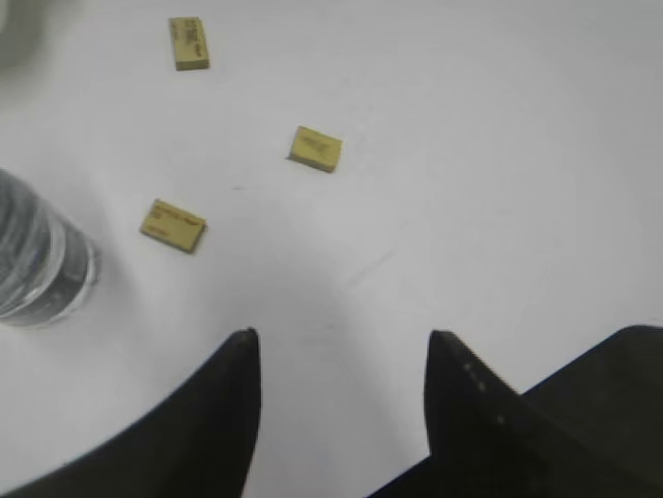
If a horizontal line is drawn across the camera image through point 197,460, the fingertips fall above it.
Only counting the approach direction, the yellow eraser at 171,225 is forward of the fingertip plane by 18.1 cm.
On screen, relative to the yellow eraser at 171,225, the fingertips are lower.
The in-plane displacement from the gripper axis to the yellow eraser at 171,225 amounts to 9.8 cm to the left and 2.9 cm down.
